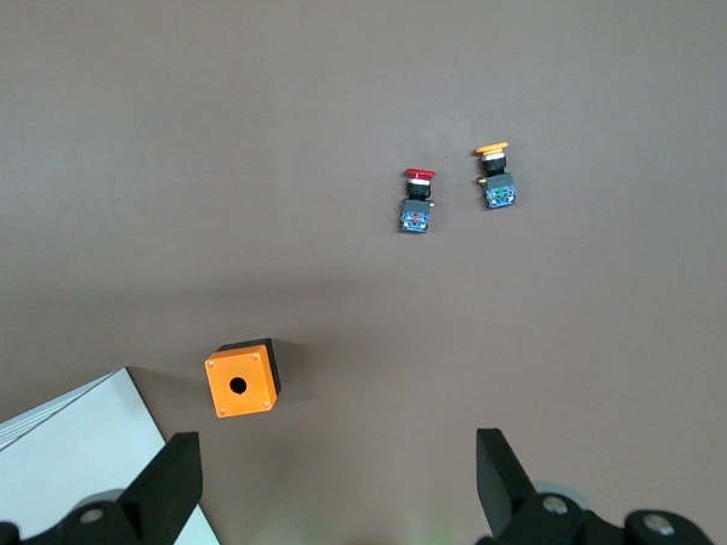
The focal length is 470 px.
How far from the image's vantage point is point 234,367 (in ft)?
1.923

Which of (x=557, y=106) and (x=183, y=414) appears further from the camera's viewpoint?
(x=183, y=414)

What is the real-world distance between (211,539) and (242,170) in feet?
1.738

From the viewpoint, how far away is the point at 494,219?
60.6cm

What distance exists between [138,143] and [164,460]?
57.9 centimetres

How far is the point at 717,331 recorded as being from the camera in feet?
2.024

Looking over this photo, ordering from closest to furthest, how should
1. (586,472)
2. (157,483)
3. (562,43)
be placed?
(157,483), (562,43), (586,472)

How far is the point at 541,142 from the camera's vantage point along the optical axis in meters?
0.588

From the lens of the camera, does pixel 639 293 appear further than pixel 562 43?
Yes

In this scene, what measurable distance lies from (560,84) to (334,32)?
0.288 meters

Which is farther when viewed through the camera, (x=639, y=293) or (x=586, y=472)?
(x=586, y=472)

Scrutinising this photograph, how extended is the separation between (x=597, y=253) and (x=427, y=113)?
286 mm

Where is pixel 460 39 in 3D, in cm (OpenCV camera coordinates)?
(12.0, -28.8, 57.2)

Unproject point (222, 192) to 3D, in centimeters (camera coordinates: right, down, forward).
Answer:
(-18.4, -10.5, 61.5)

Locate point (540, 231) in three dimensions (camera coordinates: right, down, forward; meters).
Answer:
(0.230, -0.054, 0.606)

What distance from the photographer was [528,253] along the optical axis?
61.1 centimetres

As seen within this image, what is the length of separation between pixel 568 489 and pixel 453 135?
0.518m

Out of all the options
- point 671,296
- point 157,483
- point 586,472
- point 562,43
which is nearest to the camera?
point 157,483

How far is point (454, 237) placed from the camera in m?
0.611

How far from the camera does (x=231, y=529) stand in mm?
691

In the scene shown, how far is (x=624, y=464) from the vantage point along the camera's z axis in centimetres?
65.1

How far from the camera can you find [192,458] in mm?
145

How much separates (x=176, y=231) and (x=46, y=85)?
0.246 m
